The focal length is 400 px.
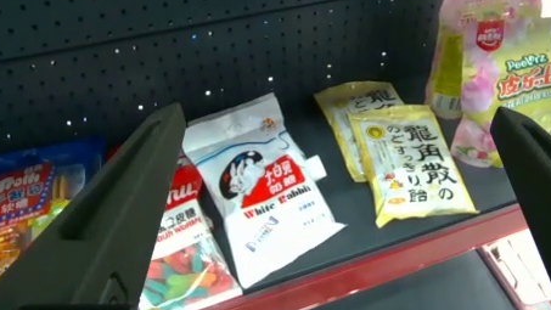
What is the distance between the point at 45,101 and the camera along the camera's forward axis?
538 millimetres

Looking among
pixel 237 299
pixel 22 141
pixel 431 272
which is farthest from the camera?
pixel 431 272

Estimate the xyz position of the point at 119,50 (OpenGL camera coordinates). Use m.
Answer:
(-0.196, 0.133, -0.515)

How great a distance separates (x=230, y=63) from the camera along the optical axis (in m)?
0.572

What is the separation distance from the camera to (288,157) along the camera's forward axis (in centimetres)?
51.4

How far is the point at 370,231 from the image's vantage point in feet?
1.598

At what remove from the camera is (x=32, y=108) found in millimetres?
539

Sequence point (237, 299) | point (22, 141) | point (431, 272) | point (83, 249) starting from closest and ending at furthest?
point (83, 249)
point (237, 299)
point (22, 141)
point (431, 272)

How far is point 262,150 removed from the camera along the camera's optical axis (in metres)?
0.523

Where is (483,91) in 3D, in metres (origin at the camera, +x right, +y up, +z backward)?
(0.259, 0.078, -0.469)

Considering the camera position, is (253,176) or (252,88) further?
(252,88)

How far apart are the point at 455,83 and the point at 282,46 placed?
254 mm

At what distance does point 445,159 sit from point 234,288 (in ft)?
1.054

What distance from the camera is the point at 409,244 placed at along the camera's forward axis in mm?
480

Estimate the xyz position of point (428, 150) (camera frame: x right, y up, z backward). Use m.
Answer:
(0.214, 0.006, -0.537)

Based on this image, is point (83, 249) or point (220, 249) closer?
point (83, 249)

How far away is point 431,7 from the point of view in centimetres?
60.0

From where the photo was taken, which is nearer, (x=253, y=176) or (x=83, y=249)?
(x=83, y=249)

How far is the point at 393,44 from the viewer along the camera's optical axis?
0.628 meters

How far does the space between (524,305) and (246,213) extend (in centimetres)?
66.0

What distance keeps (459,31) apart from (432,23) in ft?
0.474

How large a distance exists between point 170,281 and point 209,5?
0.334 metres
